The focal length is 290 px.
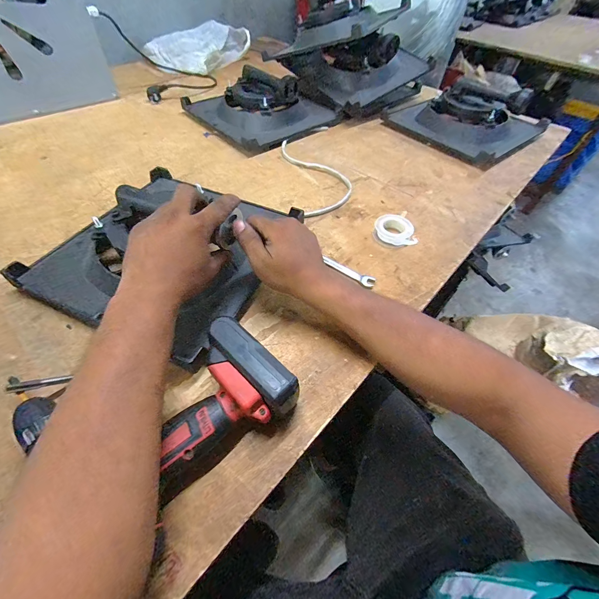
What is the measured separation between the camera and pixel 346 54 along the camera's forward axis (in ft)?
2.42

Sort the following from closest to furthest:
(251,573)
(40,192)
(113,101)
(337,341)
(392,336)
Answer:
1. (392,336)
2. (337,341)
3. (40,192)
4. (251,573)
5. (113,101)

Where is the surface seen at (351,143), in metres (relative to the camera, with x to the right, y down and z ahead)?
(0.125, -0.376, 0.702)

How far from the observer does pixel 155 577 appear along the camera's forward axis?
22.8 cm

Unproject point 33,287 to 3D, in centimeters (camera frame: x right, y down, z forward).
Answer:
(-34.4, -1.6, 37.7)

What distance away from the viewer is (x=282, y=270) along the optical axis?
31.8 cm

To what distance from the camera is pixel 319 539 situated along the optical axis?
88.2 centimetres

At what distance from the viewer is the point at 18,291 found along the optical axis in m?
0.39

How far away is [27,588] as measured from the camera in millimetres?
140

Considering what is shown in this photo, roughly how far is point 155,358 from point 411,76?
97.2cm

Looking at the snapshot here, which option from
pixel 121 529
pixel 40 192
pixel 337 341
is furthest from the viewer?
pixel 40 192

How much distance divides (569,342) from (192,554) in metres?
0.78

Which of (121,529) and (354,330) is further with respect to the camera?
(354,330)

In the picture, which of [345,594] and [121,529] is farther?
[345,594]

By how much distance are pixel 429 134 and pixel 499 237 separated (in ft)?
1.24

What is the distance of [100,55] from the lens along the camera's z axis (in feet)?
2.40

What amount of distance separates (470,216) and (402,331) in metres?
0.36

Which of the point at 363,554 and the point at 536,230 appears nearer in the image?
the point at 363,554

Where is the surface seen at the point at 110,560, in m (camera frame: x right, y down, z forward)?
(-0.103, 0.142, 0.159)

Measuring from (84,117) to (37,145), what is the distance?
6.68 inches

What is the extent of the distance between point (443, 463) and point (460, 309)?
47.89 inches

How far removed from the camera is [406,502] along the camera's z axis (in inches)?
17.10

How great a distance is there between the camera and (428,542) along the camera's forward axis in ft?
1.32
